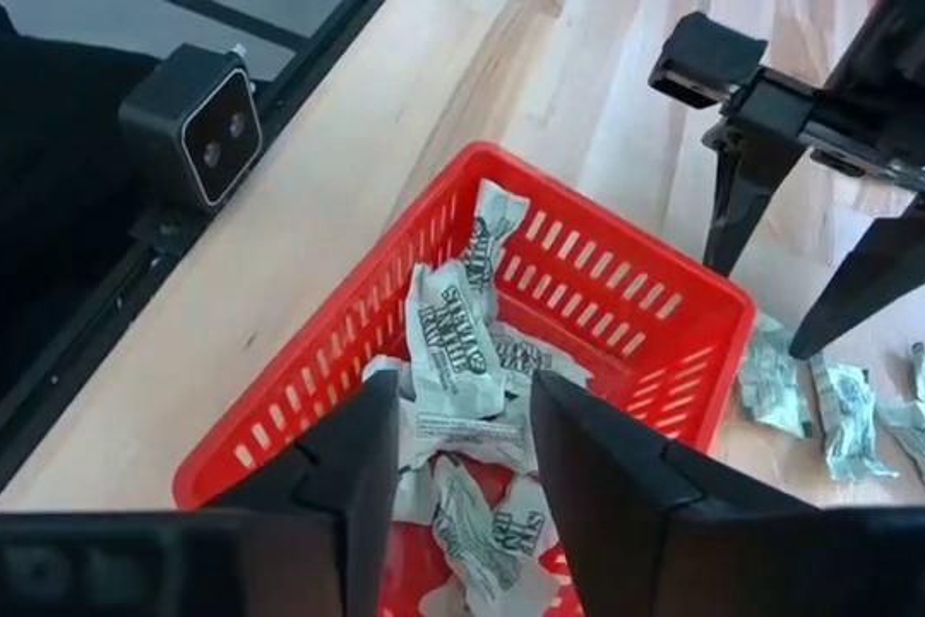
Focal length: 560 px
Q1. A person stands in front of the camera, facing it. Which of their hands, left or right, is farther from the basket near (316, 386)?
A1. left

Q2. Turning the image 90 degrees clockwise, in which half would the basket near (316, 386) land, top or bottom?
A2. top

